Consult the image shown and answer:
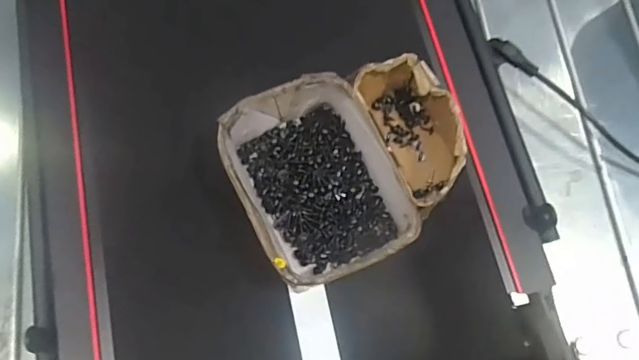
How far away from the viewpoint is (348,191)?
486 mm

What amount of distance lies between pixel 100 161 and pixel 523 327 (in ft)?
1.52

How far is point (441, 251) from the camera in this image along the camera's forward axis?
1.601 ft

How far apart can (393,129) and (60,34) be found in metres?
0.41

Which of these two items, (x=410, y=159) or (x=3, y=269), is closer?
(x=410, y=159)

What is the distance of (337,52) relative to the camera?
64.3 centimetres

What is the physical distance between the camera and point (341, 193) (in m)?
0.48

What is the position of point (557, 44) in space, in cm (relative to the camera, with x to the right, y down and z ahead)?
(31.9, -18.2, 63.3)

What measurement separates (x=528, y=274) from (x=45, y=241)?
1.630 ft

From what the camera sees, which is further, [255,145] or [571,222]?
[571,222]

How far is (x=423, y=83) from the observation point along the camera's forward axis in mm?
464

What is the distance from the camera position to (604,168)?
23.06 inches

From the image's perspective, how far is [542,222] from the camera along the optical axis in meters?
0.48

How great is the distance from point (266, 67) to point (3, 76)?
0.40m

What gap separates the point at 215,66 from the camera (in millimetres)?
551

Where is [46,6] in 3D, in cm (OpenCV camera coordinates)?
(-32.7, -20.7, 56.6)

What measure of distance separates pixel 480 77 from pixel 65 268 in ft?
1.59

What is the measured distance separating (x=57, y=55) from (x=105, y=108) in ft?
0.32

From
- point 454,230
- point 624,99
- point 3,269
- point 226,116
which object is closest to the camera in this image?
point 226,116

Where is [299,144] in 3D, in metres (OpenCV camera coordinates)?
(-0.021, -0.037, 0.498)

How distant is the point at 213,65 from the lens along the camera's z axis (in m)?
0.55

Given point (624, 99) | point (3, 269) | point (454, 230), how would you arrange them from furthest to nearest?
1. point (624, 99)
2. point (3, 269)
3. point (454, 230)

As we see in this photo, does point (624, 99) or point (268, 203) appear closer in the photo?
point (268, 203)
